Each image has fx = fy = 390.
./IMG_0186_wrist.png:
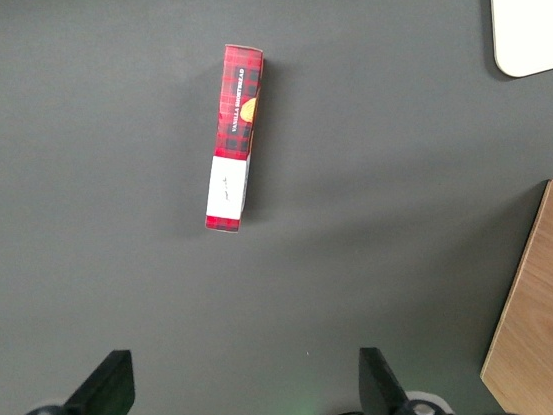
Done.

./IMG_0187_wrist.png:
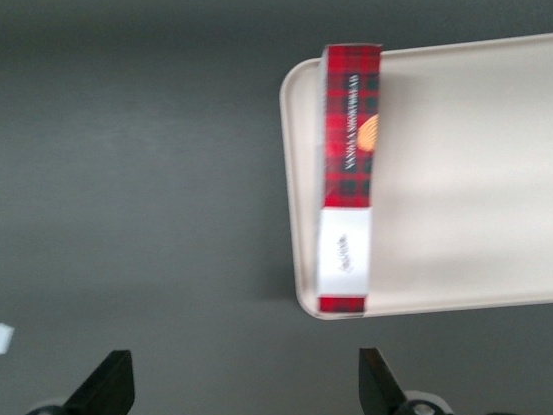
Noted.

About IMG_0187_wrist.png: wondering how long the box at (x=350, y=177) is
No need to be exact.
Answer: 22 centimeters
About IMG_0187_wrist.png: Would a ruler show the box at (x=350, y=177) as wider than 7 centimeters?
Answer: no
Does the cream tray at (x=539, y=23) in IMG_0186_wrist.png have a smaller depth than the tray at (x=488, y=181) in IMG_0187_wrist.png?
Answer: no
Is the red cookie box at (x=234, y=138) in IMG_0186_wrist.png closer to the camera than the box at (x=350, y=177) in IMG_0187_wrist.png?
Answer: no
